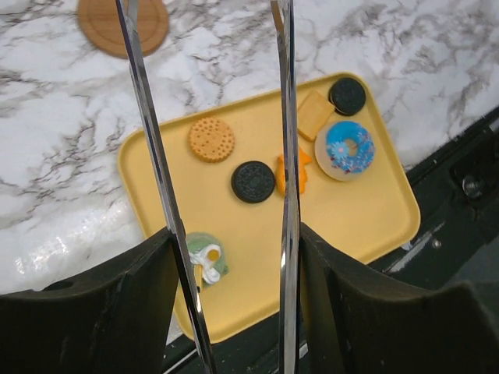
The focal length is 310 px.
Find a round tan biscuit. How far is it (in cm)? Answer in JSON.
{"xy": [210, 135], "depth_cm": 31.7}
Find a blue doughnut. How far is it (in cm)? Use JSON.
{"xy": [355, 164], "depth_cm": 33.5}
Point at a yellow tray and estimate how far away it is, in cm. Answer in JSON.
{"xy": [366, 216], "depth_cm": 36.5}
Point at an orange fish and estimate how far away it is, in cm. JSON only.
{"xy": [304, 159], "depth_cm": 34.7}
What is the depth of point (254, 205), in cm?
33.0
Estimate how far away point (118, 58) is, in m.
0.316
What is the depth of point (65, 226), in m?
0.283
